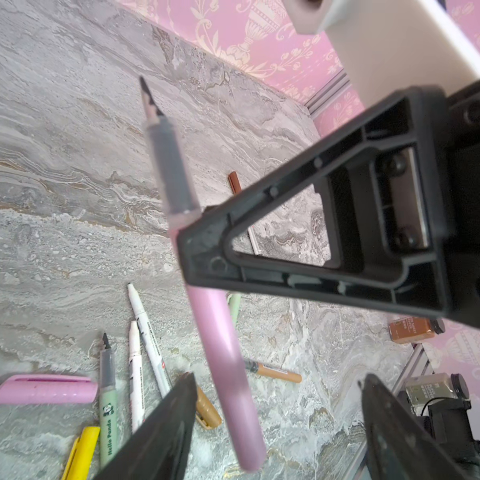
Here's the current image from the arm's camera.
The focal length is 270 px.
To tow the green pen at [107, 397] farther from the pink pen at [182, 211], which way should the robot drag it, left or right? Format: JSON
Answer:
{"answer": "left"}
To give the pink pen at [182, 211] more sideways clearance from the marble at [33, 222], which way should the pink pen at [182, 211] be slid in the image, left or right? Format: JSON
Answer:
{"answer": "right"}
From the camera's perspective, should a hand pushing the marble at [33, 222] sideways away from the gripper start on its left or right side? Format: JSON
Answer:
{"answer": "right"}
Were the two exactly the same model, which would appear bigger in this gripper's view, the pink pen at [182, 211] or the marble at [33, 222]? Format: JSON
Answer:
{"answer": "the pink pen"}
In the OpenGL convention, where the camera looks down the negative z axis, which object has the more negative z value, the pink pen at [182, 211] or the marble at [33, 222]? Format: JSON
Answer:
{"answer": "the marble"}
